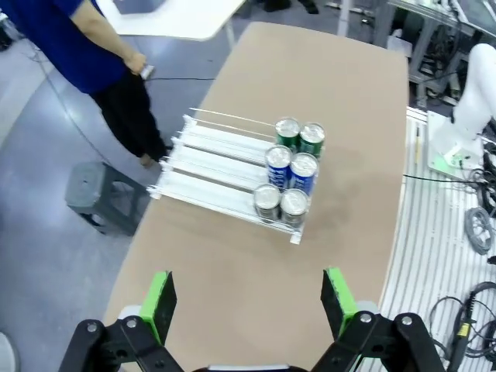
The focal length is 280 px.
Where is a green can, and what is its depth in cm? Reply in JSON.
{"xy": [312, 135], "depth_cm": 54.9}
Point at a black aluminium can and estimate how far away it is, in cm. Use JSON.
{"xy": [293, 199], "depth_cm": 51.9}
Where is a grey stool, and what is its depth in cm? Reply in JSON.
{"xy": [90, 190], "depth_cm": 126.9}
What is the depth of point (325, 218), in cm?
62.5
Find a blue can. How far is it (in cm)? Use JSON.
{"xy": [277, 155], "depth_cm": 54.0}
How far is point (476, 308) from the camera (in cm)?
58.4
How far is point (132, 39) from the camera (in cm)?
227.2
